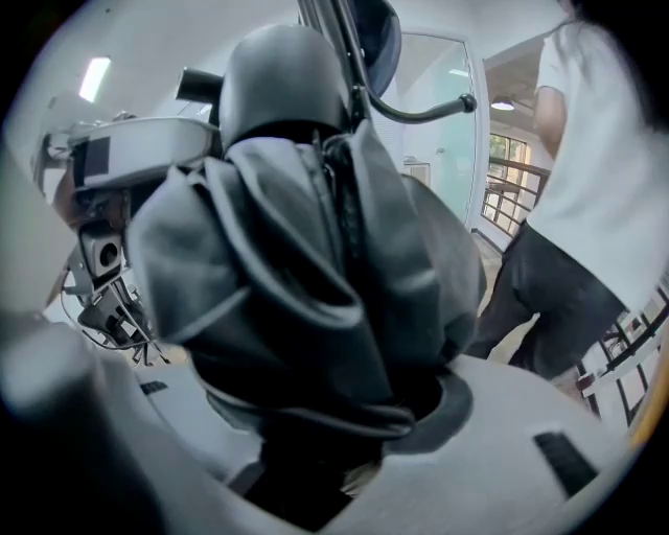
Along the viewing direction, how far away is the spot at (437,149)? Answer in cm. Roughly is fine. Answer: Estimated at 194 centimeters.
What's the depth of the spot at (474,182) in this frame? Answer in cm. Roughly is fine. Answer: 138 centimeters from the camera.
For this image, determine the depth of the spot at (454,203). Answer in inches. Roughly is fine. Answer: 75 inches from the camera.
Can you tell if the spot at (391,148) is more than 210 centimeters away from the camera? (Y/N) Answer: N.
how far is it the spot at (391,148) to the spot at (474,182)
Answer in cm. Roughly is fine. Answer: Estimated: 107 centimeters.
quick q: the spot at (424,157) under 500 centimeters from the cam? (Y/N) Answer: Y.
